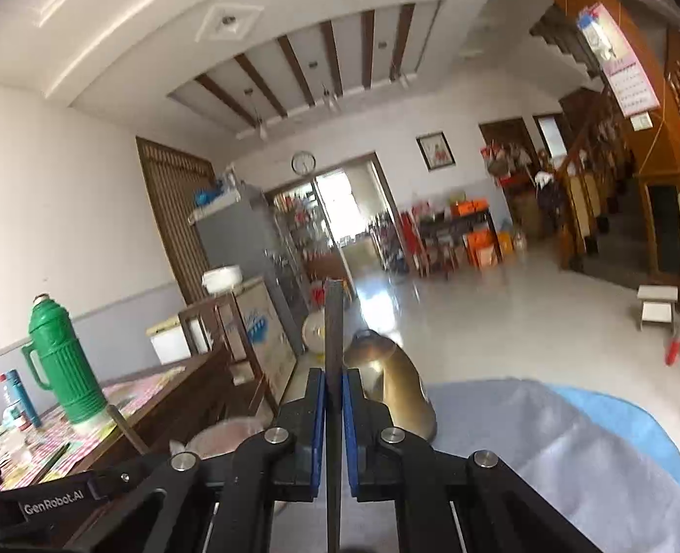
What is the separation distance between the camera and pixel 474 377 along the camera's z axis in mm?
1500

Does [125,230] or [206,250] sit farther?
[206,250]

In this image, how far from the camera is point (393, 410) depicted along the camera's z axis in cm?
42.2

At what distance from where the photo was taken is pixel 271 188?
14.083 feet

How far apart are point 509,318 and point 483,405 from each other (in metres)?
1.824

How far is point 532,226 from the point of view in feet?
12.474

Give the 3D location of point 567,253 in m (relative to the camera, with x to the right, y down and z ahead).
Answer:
(2.203, -0.261, 2.314)

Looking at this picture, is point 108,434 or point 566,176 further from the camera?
point 566,176

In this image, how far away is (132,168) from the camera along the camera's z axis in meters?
1.944

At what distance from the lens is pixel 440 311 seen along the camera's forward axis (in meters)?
2.717

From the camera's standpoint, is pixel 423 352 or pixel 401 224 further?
pixel 401 224

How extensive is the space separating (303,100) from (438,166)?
2.117 m

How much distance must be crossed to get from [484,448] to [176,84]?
2786 millimetres

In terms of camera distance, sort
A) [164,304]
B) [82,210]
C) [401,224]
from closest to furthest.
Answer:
[82,210] < [164,304] < [401,224]

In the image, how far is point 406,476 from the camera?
0.063 meters

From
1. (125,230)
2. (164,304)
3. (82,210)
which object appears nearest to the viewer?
(82,210)

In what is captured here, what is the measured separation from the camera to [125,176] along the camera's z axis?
1.839 metres

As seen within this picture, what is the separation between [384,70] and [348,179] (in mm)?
1785

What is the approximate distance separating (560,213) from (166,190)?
3693 mm

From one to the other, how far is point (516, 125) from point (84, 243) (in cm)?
549.6

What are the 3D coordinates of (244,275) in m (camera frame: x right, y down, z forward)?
(-0.892, -0.013, 2.736)

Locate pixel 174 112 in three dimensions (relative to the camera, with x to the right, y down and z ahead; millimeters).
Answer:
(-1509, -1563, 2203)

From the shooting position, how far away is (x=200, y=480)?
62 mm
